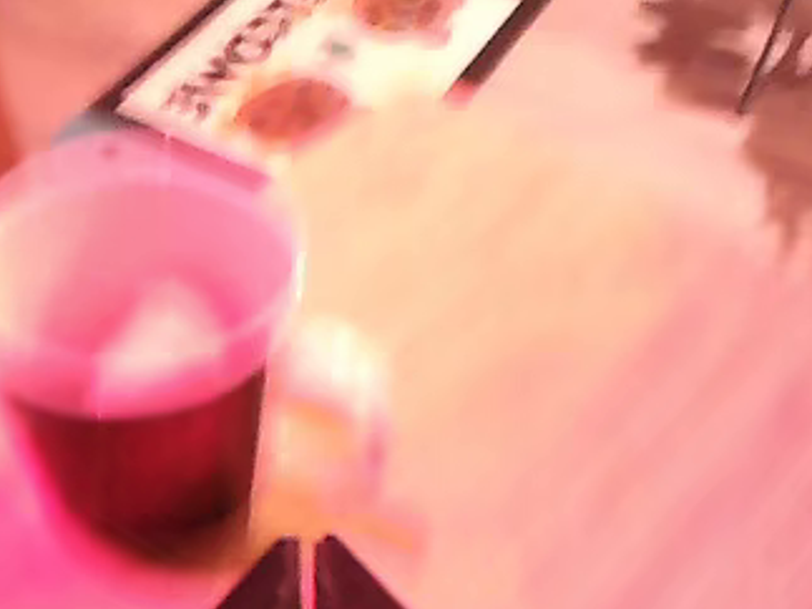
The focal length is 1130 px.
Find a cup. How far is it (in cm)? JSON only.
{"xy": [131, 275], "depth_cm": 30.8}
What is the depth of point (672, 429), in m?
0.331
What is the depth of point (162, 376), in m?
0.242
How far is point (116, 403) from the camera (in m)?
0.239
